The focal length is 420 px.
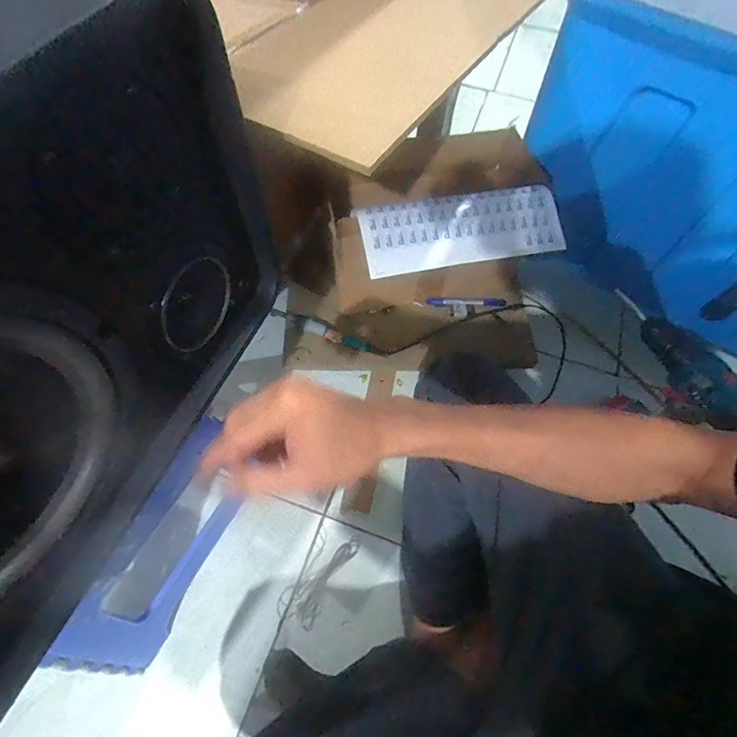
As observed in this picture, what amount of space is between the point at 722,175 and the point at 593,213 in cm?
14.5

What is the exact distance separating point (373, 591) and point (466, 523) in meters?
0.189

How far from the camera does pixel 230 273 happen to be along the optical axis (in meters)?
0.351

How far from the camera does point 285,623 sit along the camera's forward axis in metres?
0.562

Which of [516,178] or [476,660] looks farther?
[516,178]

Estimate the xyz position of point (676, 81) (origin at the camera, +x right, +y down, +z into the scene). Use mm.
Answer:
(333, -311, 457)

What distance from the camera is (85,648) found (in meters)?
0.411

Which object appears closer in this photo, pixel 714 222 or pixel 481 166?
pixel 714 222

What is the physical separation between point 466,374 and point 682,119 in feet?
1.344

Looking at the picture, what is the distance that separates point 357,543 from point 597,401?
1.606 ft

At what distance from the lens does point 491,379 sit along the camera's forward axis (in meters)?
0.691

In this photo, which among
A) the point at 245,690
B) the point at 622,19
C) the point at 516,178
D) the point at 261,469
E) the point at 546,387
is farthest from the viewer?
the point at 546,387

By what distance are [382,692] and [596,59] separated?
745 mm

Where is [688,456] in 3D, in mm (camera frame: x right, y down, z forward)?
(235, 65, 310)

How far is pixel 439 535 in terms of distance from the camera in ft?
1.652

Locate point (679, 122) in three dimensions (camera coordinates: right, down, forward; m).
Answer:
(0.365, -0.288, 0.494)

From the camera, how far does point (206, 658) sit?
54.6 centimetres

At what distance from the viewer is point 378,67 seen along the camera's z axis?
65.8 cm

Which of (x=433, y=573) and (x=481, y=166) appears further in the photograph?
(x=481, y=166)

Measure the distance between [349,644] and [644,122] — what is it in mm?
754

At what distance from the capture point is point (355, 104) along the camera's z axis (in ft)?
2.425

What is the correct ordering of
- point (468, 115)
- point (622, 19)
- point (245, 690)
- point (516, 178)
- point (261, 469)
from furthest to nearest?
point (468, 115), point (516, 178), point (245, 690), point (622, 19), point (261, 469)

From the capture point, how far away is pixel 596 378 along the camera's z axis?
759 millimetres
